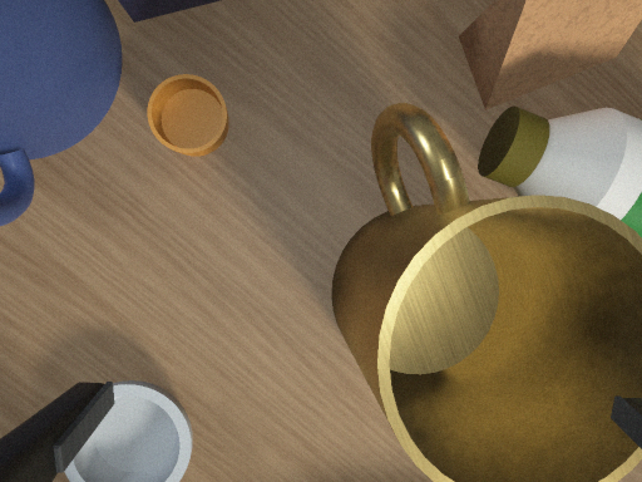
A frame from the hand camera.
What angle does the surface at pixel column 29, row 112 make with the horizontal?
Roughly 88°
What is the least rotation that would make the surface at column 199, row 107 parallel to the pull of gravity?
Roughly 90°
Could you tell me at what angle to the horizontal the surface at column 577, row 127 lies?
Roughly 49°
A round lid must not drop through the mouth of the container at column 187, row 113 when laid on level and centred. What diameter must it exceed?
Roughly 0.03 m
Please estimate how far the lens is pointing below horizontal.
Roughly 84°
